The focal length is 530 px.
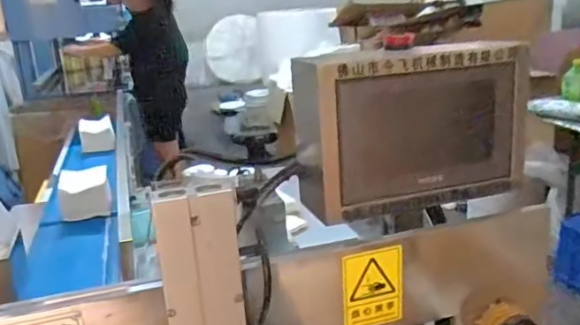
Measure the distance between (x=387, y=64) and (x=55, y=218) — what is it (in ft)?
3.749

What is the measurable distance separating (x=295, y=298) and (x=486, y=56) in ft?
2.243

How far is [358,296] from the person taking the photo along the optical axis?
1.645ft

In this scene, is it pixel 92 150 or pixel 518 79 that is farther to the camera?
pixel 92 150

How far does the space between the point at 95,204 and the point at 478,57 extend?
112.5 cm

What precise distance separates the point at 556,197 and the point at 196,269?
229.7cm

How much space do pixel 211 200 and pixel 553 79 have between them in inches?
97.12

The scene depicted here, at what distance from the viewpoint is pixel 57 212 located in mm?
1393

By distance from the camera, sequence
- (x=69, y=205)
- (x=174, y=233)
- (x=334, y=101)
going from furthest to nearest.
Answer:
(x=69, y=205) > (x=334, y=101) > (x=174, y=233)

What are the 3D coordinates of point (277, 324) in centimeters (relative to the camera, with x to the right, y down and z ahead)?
(-2.6, 32.9, 108.3)

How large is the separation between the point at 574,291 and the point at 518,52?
1968mm

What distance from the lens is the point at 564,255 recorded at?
7.300ft

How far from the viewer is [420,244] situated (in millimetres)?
1138

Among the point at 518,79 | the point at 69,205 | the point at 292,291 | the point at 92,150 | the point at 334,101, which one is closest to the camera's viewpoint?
the point at 334,101

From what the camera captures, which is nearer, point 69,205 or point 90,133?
point 69,205

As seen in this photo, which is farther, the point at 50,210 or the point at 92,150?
the point at 92,150

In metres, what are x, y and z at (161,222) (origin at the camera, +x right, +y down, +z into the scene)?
(-0.097, 0.045, 0.403)

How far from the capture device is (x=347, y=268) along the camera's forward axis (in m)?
0.495

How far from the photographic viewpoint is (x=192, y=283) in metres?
0.425

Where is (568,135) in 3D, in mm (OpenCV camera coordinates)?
(1301, -126, 2491)

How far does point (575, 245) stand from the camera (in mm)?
2184

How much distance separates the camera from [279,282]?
1086mm

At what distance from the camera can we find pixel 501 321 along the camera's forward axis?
1.766ft
